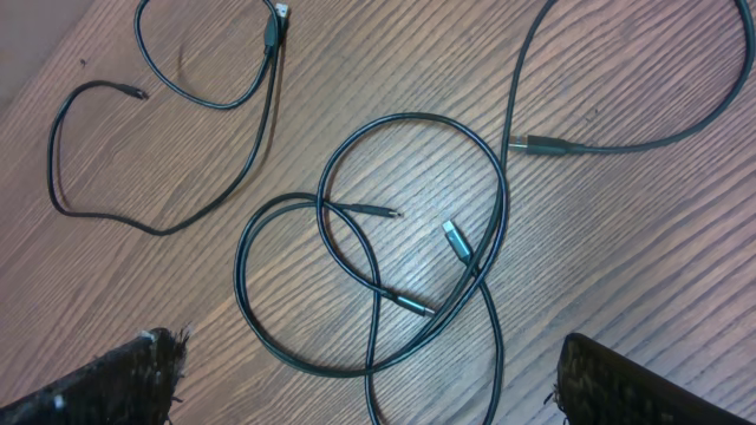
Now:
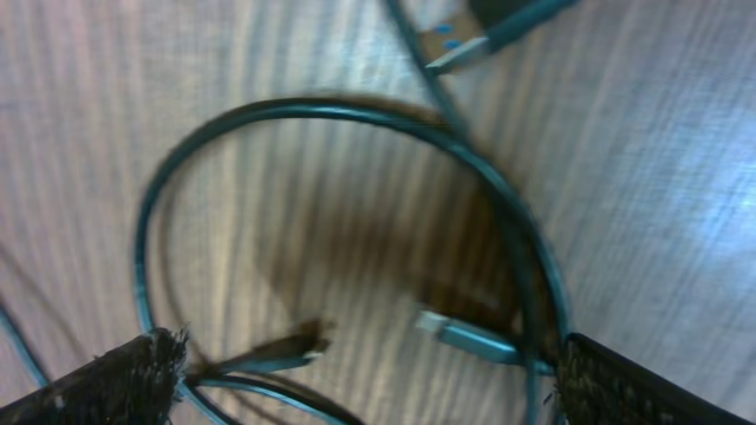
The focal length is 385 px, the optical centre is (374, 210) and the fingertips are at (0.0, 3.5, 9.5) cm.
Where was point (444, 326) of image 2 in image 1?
[452, 230]
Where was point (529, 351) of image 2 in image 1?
[472, 260]
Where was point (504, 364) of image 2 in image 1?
[461, 261]
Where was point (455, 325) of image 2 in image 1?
[455, 232]
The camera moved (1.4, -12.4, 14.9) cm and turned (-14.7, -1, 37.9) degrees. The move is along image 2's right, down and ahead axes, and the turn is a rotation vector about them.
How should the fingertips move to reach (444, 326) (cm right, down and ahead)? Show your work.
In image 1: (452, 230)
Lens distortion: small
With the camera's turn undone = (452, 230) rotated by (14.7, 1, -37.9) degrees = (425, 80)
Disparity in y = 80 - 326 = -246 px
Pixels from centre = 80 - 210 = -130 px
Depth = (focal length * move down - pixels from centre * move ahead) / disparity = (385 * (-12.4) - (-130) * 14.9) / (-246) = (-4774 - (-1937)) / (-246) = -2837 / (-246) = 11.5 cm
Right of the camera = (x - centre x) * depth / focal length = (444 - 374) * 11.5 / 385 = 2.1 cm
Down from the camera = (y - centre y) * depth / focal length = (326 - 210) * 11.5 / 385 = 3.5 cm
From the fingertips = (right, down, depth) - fingertips = (2.1, 3.5, 11.5) - (0.0, 3.5, 9.5) = (2.1, 0.0, 2.0) cm
Between the fingers? no
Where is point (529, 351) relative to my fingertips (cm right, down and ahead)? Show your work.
In image 1: (472, 260)
Lens distortion: small
With the camera's turn undone = (472, 260) rotated by (14.7, 1, -37.9) degrees = (459, 93)
Disparity in y = 93 - 351 = -258 px
Pixels from centre = 93 - 210 = -117 px
Depth = (focal length * move down - pixels from centre * move ahead) / disparity = (385 * (-12.4) - (-117) * 14.9) / (-258) = (-4774 - (-1743.3)) / (-258) = -3030.7 / (-258) = 11.7 cm
Right of the camera = (x - centre x) * depth / focal length = (529 - 374) * 11.7 / 385 = 4.7 cm
Down from the camera = (y - centre y) * depth / focal length = (351 - 210) * 11.7 / 385 = 4.3 cm
From the fingertips = (right, down, depth) - fingertips = (4.7, 4.3, 11.7) - (0.0, 3.5, 9.5) = (4.7, 0.8, 2.2) cm
Between the fingers? no
